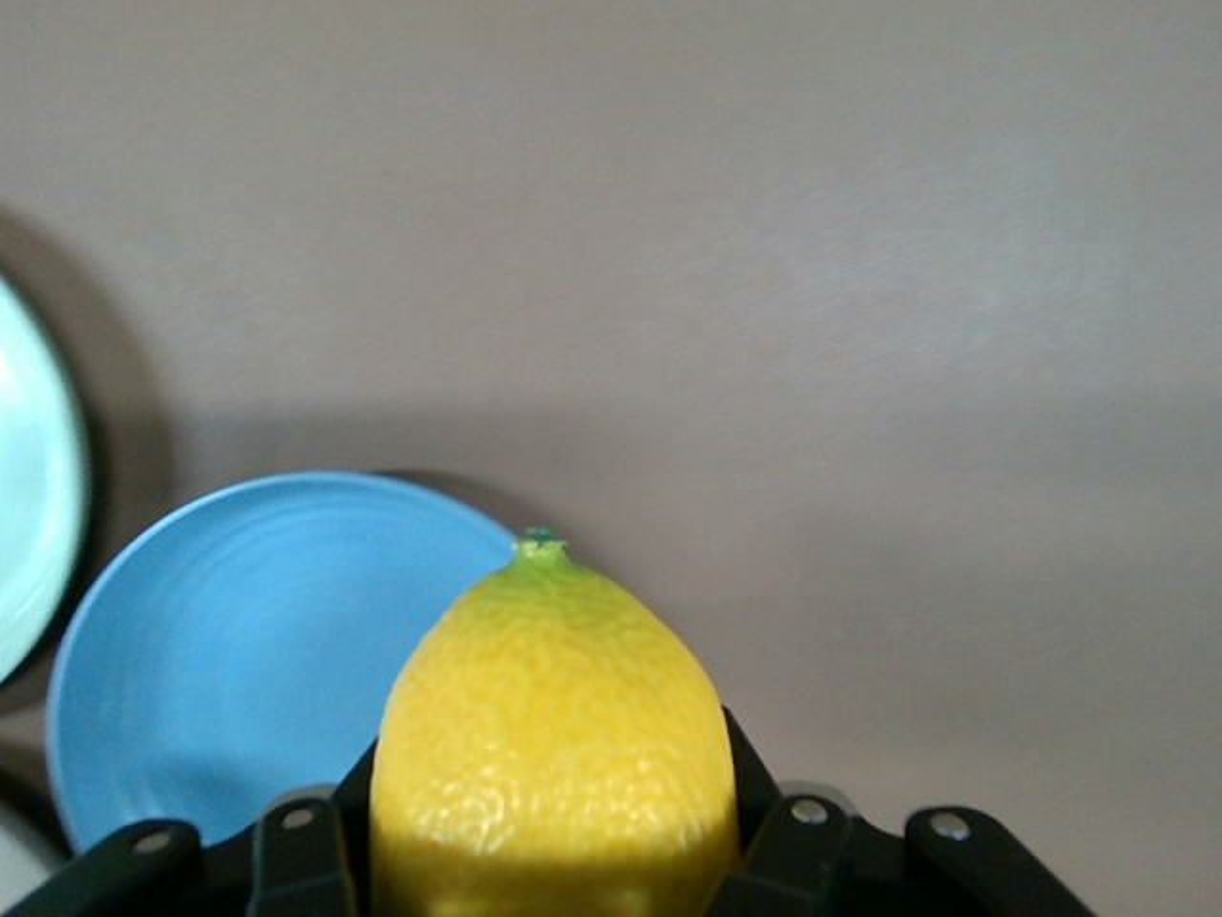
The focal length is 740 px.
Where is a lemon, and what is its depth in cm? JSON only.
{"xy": [554, 768], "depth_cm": 10.1}
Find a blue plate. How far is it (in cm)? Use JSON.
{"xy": [231, 658], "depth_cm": 26.7}
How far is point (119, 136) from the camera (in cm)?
25.0
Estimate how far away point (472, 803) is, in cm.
10.0
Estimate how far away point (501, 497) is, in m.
0.266
